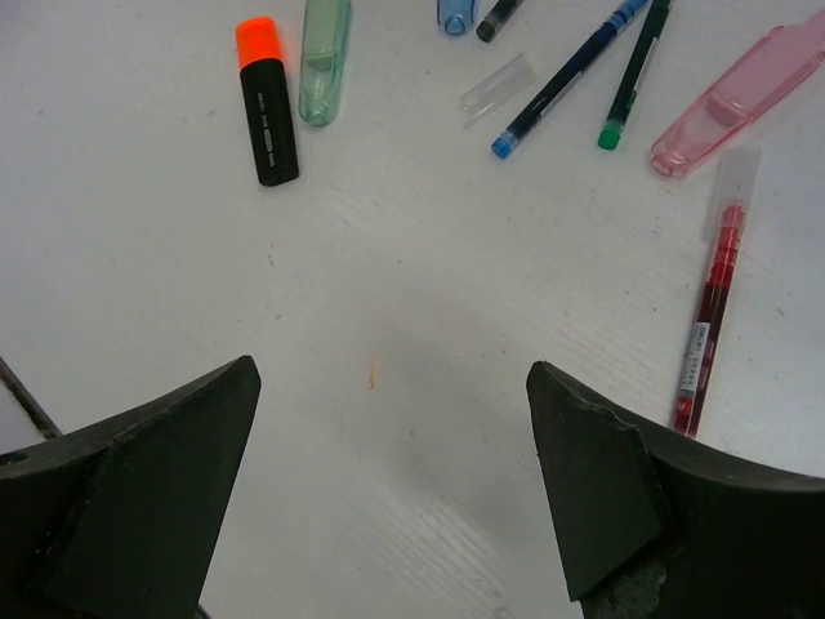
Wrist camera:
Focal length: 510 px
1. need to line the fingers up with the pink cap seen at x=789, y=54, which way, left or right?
Right, no doubt.
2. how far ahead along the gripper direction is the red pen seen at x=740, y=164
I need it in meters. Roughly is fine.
Approximately 0.11 m.
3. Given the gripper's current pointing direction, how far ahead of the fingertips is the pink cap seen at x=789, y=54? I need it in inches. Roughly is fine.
Approximately 6 in.
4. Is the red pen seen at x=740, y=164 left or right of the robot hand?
My answer: right.
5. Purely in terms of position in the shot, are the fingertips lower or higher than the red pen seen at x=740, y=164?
In the shot, the fingertips appear lower than the red pen seen at x=740, y=164.
